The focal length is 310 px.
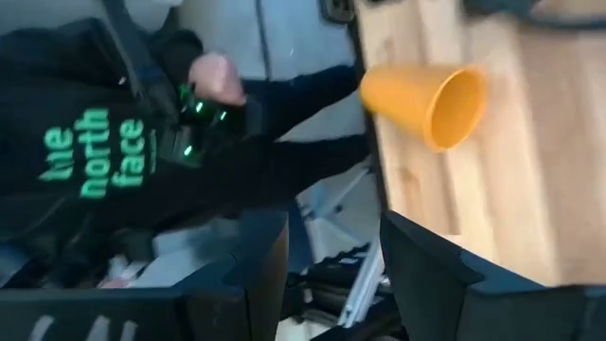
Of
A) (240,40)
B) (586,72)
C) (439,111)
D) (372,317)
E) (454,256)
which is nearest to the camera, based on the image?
(454,256)

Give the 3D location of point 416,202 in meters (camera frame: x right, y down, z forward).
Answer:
(0.139, 0.040, 0.397)

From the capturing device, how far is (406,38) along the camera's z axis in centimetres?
38.5

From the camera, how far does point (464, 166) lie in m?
0.34

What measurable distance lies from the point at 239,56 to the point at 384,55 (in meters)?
2.40

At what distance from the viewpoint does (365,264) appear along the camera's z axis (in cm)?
45.0

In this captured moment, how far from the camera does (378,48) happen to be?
1.389ft

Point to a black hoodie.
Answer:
[95, 162]

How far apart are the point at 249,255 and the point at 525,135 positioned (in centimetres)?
32.1

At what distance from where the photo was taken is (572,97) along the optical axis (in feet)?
0.87

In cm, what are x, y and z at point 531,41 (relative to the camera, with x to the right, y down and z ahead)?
(20.8, -12.2, 28.4)

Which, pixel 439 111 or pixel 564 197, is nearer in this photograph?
pixel 564 197

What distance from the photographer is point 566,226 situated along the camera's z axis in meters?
0.28

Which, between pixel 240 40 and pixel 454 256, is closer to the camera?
pixel 454 256

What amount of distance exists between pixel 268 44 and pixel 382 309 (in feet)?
6.95

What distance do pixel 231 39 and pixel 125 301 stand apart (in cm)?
293.6

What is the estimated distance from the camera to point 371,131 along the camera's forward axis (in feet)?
1.45

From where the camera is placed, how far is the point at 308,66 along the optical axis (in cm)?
189.1
